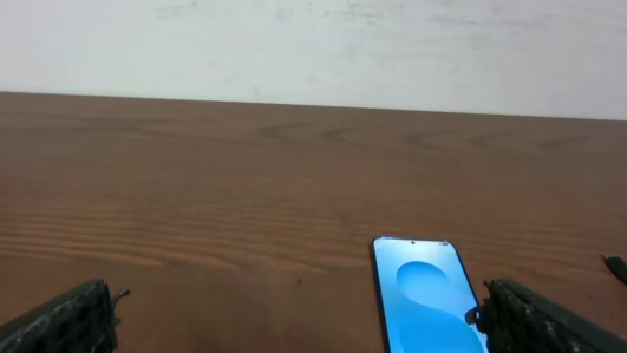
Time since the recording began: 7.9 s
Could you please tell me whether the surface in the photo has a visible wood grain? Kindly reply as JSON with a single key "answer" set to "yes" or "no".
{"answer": "yes"}
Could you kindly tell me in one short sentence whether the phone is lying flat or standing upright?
The phone is lying flat.
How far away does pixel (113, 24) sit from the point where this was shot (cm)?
52.7 cm.
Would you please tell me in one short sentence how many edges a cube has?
A cube has 12 edges.
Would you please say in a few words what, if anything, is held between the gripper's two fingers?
Nothing gripped between them
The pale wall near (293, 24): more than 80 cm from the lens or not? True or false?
False.
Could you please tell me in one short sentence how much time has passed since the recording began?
7.9 seconds have passed since the recording began.
